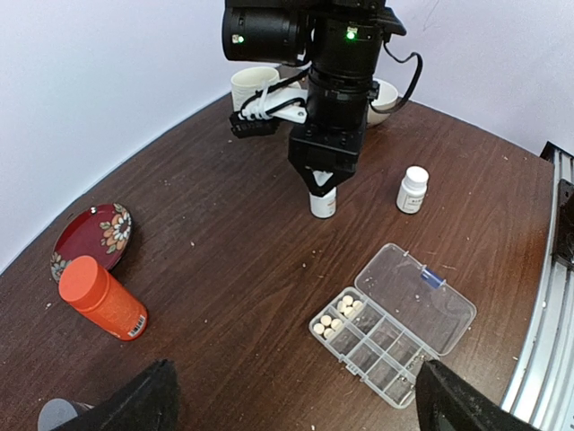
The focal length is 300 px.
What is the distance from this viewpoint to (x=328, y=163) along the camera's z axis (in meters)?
0.277

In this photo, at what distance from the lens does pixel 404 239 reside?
364 millimetres

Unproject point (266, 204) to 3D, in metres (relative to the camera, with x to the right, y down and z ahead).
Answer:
(-0.040, -0.028, 0.418)

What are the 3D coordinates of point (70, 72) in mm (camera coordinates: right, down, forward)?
(-394, -266, 381)

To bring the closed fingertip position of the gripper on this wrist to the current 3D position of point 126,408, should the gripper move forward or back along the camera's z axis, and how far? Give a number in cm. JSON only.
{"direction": "back", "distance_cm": 3.3}

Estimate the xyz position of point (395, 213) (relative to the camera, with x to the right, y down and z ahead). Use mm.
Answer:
(135, -15, 391)

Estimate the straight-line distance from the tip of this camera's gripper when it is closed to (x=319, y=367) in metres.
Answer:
0.204

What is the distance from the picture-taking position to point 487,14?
1.293 feet

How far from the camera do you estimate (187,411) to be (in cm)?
25.2

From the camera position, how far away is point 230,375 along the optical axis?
10.86 inches

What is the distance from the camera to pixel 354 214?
0.395 metres

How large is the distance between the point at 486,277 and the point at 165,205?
1.514 feet

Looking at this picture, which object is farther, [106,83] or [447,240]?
[106,83]

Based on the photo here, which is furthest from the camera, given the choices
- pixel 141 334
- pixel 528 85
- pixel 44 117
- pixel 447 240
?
pixel 528 85

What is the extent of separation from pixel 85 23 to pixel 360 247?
583 millimetres

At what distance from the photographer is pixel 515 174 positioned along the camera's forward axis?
0.422m

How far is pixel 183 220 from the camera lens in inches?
16.29

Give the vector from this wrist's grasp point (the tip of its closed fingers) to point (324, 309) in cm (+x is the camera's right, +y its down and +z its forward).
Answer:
(2.9, 3.4, 20.9)

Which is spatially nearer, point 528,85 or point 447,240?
point 447,240

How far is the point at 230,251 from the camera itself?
37.3 centimetres

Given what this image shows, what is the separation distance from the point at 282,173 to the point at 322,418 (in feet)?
1.109

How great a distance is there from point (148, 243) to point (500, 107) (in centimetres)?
70.2

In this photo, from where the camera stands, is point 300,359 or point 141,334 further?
point 141,334

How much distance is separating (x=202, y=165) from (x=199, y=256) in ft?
0.605

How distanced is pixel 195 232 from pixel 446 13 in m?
0.614

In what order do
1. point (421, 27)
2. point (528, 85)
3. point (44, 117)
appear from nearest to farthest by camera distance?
point (44, 117)
point (528, 85)
point (421, 27)

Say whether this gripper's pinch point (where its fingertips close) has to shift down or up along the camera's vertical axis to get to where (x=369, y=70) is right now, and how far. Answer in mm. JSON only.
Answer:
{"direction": "up", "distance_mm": 178}
